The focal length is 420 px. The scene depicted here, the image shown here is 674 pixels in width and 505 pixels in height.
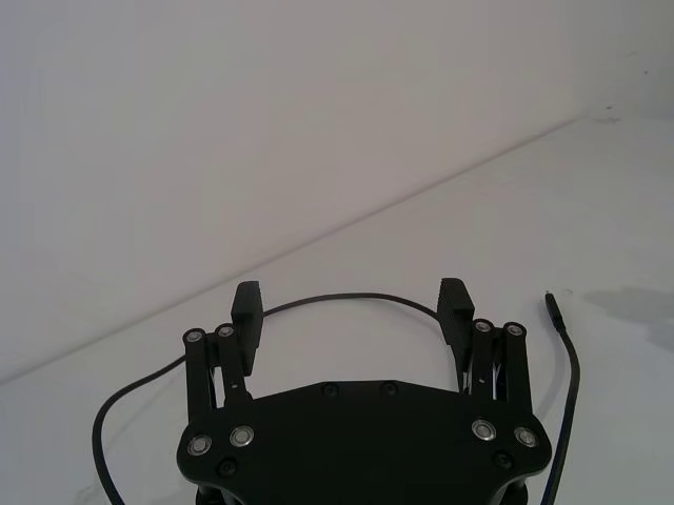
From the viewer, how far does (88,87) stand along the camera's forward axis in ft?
1.094

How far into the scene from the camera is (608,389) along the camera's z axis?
0.253 meters

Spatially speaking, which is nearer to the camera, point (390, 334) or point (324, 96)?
point (390, 334)

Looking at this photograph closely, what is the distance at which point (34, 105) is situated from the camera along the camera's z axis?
321 millimetres

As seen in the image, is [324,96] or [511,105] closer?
[324,96]

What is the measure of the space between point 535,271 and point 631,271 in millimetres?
70

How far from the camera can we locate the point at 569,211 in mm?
429

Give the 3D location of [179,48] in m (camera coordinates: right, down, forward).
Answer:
(-0.134, -0.177, 0.353)

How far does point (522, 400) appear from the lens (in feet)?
0.391

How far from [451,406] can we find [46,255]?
0.387 m

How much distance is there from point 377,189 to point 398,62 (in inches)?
5.67

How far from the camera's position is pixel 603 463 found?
220mm

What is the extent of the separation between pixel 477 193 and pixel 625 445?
0.335 m

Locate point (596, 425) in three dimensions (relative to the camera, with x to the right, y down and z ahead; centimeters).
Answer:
(15.0, 9.9, 23.7)

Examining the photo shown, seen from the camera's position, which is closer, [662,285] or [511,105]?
[662,285]

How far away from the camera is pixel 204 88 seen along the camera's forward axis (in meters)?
0.373

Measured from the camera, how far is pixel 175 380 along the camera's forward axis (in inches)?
14.04

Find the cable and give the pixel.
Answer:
(351, 296)
